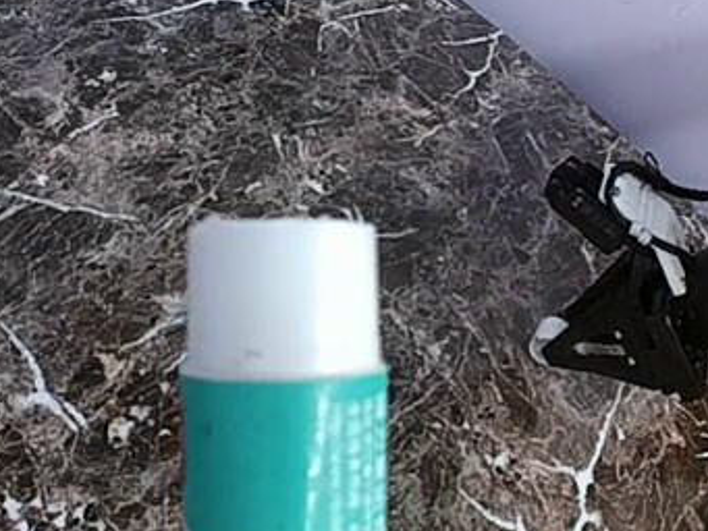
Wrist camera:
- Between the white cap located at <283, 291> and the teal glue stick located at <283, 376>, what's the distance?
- Approx. 0.9 cm
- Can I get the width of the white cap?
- Approx. 2.1 cm
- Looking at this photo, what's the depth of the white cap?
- Approx. 7.3 cm
